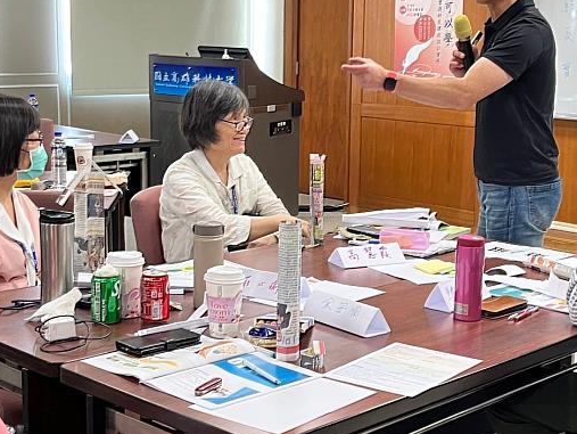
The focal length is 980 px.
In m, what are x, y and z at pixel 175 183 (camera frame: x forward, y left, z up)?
(3.25, 0.37, 0.11)

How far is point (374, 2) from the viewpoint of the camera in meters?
7.56

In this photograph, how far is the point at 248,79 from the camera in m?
6.18

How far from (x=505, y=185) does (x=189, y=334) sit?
162cm

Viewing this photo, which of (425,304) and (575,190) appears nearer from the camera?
(425,304)

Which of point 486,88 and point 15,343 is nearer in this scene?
point 15,343

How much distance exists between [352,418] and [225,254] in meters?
1.37

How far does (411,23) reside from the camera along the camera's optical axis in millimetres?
7326

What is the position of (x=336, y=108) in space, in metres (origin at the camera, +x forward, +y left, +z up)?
(8.12, -0.40, 0.89)

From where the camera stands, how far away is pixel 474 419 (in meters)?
2.58

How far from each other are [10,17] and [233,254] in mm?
5174

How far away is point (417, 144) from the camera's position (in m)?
7.39

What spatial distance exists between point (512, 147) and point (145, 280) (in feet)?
5.11

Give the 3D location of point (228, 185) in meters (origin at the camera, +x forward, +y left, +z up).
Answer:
(3.44, 0.21, 0.11)

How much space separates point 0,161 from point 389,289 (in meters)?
1.11

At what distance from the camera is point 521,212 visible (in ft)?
10.9

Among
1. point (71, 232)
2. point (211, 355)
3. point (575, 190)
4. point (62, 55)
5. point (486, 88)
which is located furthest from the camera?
point (62, 55)

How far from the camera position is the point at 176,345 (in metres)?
2.04

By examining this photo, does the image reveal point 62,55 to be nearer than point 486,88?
No

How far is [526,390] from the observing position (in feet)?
7.70

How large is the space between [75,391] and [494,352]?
0.89 metres

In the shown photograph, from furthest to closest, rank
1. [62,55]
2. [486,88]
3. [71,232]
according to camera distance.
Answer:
[62,55]
[486,88]
[71,232]

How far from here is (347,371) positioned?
1939 millimetres
